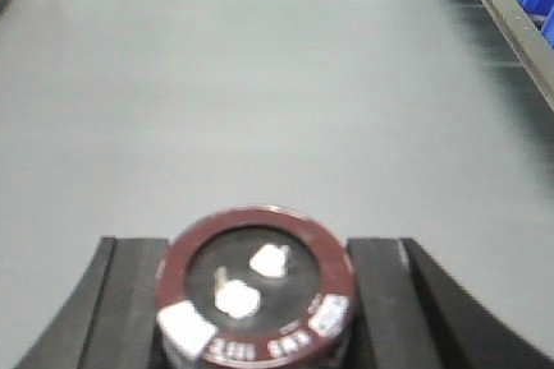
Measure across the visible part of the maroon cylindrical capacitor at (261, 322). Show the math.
Physical size ≈ 3.0 cm
Endpoints: (159, 322), (349, 322)
Apparent size = 349 - 159 = 190 px
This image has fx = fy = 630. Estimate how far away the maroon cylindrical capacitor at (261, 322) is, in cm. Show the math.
Depth = focal length * physical size / apparent size = 630 * 3.0 / 190 = 9.9 cm
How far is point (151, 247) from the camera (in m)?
0.118
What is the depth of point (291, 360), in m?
0.094
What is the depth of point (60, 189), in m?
1.638
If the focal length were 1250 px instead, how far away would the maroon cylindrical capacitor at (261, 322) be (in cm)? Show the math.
Depth = focal length * physical size / apparent size = 1250 * 3.0 / 190 = 19.7 cm
